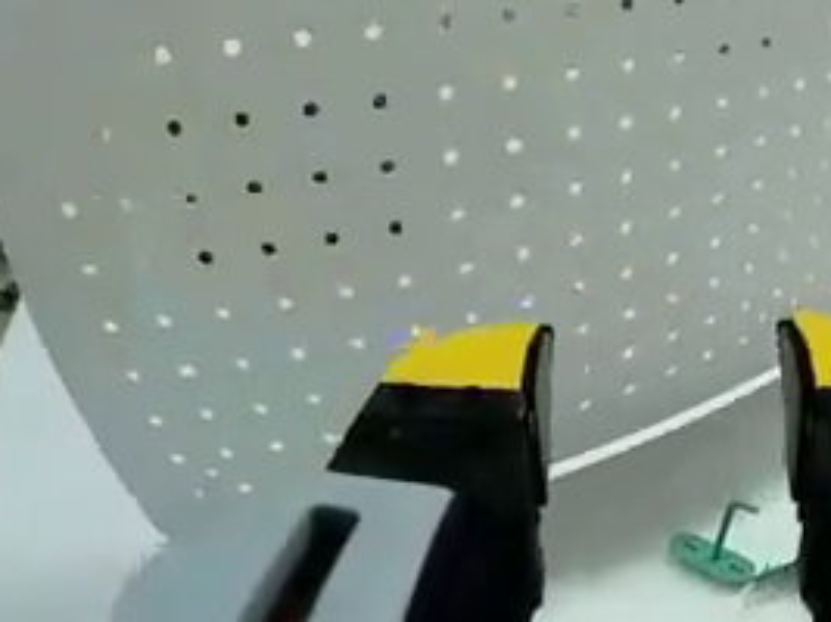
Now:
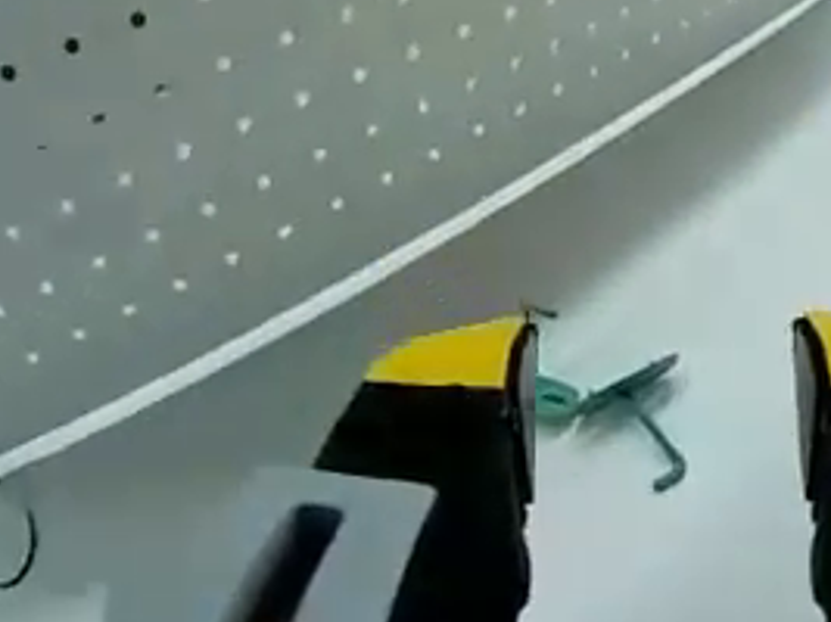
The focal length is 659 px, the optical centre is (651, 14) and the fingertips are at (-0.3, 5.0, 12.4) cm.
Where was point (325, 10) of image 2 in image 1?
[557, 235]
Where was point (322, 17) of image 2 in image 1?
[553, 240]
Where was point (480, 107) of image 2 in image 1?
[679, 318]
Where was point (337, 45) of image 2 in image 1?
[563, 262]
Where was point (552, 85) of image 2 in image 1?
[742, 305]
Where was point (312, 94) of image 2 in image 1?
[536, 299]
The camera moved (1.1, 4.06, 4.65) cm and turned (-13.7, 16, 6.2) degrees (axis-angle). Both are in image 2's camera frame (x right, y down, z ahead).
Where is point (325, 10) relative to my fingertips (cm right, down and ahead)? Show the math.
Same point in image 1: (557, 235)
Lens distortion: too large to triangulate
Estimated depth ≈ 22.1 cm
Right of the camera ≈ -12.0 cm
Down from the camera ≈ -0.1 cm
Offset = (right, down, depth) − fingertips = (-12.0, -0.1, 22.1) − (-0.3, 5.0, 12.4) = (-11.7, -5.1, 9.7) cm
Is that point where the fingertips would close? no
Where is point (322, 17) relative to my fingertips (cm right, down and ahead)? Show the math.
Same point in image 1: (553, 240)
Lens distortion: too large to triangulate
Estimated depth ≈ 22.1 cm
Right of the camera ≈ -12.1 cm
Down from the camera ≈ 0.1 cm
Offset = (right, down, depth) − fingertips = (-12.1, 0.1, 22.1) − (-0.3, 5.0, 12.4) = (-11.8, -4.9, 9.7) cm
Is that point where the fingertips would close? no
